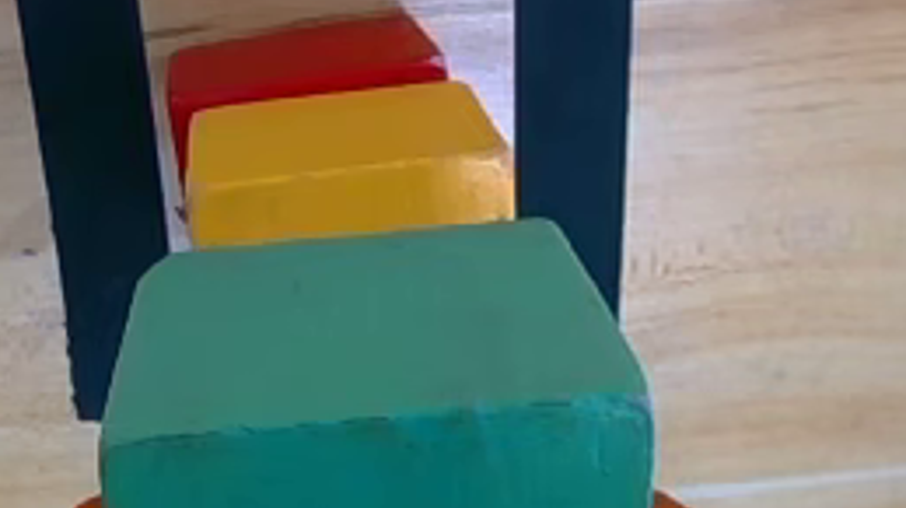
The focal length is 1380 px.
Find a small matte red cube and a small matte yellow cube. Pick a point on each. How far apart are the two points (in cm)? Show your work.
Small matte red cube: at (348, 54), depth ≈ 22.2 cm
Small matte yellow cube: at (386, 159), depth ≈ 15.8 cm
Gap across the image ≈ 3.1 cm
Depth gap = 22.2 − 15.8 = 6.4 cm
Distance = √(gap across the image² + depth gap²) = √(3.1² + 6.4²) = 7.1 cm
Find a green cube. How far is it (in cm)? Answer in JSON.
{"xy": [379, 446], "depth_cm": 9.7}
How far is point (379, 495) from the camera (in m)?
0.099
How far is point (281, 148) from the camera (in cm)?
16.8
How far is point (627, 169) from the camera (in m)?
0.243
